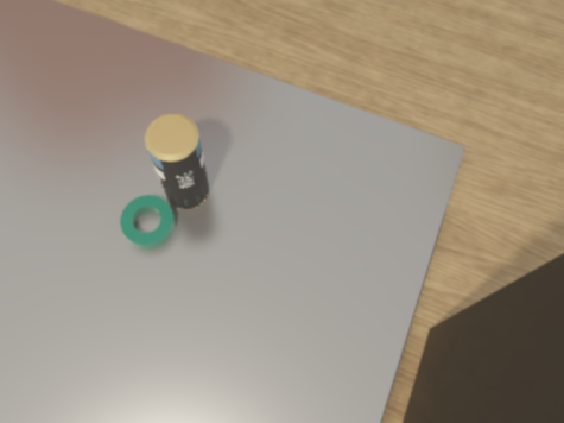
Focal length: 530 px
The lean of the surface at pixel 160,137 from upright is 90°.
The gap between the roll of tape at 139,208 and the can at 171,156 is 0.5 cm.
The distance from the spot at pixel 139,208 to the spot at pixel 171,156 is 12.6 cm.
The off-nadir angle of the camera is 22°.
